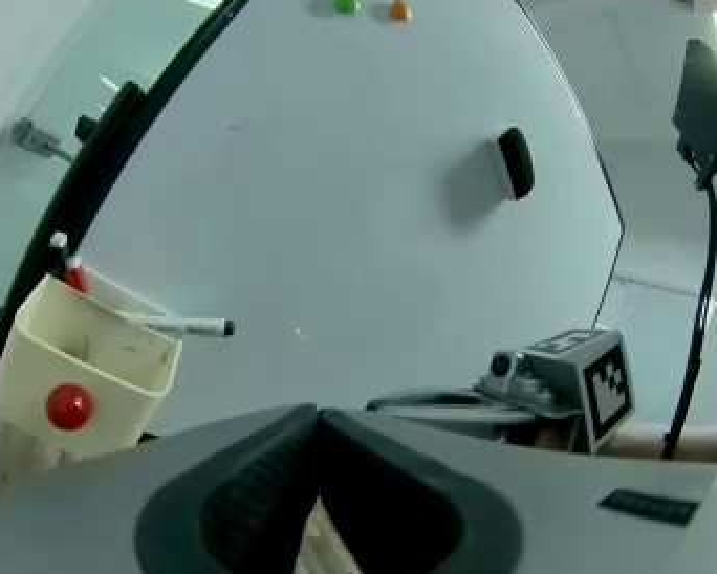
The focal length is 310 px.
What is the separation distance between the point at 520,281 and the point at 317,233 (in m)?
0.426

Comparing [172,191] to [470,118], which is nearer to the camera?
[172,191]

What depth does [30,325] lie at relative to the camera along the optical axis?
155mm

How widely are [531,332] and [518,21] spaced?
61.1 cm

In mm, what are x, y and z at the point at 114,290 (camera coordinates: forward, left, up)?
(241, 223, -8)

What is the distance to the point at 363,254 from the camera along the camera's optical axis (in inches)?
14.82

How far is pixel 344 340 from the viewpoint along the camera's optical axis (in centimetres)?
39.3

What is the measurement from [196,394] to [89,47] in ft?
3.398

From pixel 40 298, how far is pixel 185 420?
7.99 inches

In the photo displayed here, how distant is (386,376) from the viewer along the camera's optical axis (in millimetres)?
446

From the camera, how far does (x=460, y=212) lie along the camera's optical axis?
44.8cm

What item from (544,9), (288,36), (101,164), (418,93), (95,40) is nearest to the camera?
(101,164)

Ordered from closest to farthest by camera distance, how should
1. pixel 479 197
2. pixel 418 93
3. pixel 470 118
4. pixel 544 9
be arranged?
pixel 418 93, pixel 470 118, pixel 479 197, pixel 544 9

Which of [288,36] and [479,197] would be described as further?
[479,197]

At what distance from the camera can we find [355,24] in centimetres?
29.7

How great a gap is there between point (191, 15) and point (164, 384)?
58.70 inches

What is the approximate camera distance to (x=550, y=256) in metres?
0.623

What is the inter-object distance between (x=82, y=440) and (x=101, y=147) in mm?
237

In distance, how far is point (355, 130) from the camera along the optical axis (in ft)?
1.088

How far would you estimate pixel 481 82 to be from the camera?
16.47 inches

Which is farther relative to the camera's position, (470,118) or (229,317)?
(470,118)

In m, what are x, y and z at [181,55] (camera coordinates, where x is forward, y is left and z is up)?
(0.217, 0.160, 0.213)

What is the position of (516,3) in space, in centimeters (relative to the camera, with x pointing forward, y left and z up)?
(43.4, -31.8, 51.7)
